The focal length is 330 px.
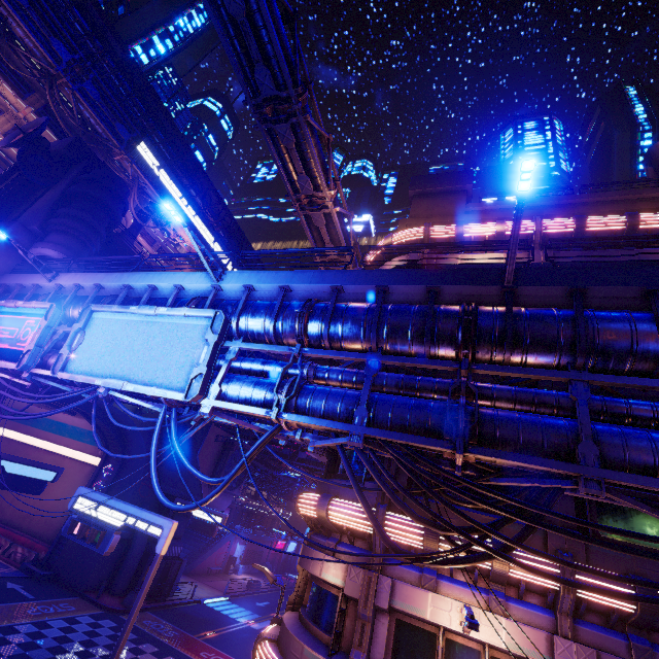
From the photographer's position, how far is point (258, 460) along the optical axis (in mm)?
35281

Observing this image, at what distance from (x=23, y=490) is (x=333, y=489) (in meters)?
19.1

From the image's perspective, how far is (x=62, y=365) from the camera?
1253 centimetres

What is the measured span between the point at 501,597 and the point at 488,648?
4.02ft

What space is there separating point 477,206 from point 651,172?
36.3 metres

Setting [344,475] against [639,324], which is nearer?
[639,324]

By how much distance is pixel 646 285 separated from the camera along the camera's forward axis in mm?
7742

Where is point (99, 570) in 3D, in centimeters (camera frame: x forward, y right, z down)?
(2492, -1741, 1826)

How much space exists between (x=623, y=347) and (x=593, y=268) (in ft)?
6.98

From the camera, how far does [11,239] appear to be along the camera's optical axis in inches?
599

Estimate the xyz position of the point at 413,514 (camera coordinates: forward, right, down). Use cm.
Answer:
(824, 210, 462)

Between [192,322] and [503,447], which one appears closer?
[503,447]

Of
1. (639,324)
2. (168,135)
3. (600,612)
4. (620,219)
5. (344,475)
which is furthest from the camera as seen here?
(168,135)

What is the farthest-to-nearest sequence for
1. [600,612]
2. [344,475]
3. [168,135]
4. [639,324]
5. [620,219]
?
[168,135]
[620,219]
[344,475]
[600,612]
[639,324]

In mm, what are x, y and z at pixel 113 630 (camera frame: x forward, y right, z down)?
(20234, -13247, 18495)

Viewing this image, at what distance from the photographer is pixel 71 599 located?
22578mm

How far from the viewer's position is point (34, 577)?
2405cm

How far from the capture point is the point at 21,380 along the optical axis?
16812 millimetres

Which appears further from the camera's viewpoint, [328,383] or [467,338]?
[328,383]

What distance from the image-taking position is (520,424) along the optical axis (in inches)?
308

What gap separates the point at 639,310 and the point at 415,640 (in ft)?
36.4

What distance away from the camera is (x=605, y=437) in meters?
7.21

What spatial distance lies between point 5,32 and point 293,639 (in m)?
52.7
